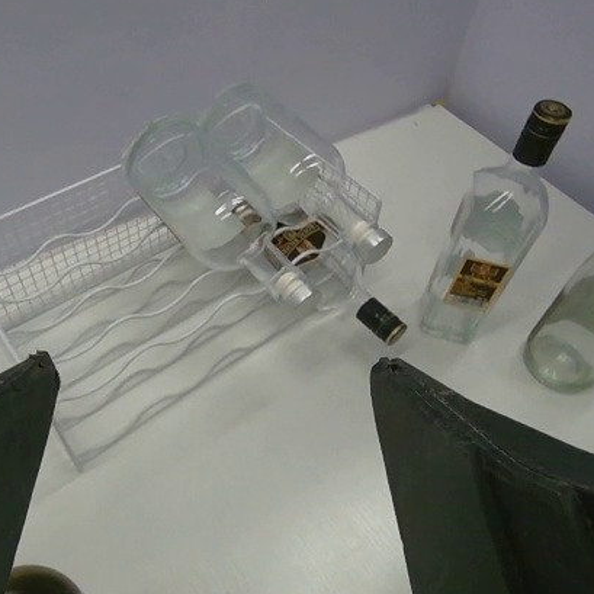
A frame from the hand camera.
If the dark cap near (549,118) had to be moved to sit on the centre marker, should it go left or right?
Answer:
left
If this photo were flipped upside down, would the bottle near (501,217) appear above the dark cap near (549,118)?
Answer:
yes
